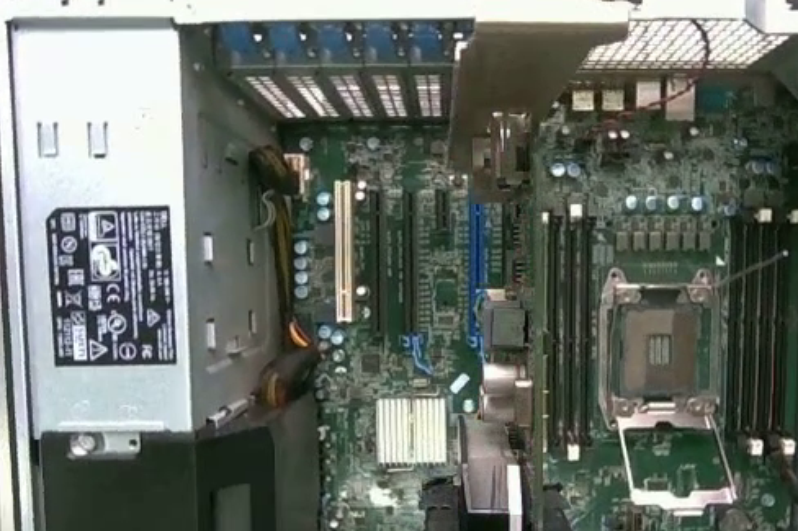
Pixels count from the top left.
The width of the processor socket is 7.7 centimetres.
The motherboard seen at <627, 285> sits 40.3 centimetres from the camera.
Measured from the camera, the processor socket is 40.7 centimetres away.
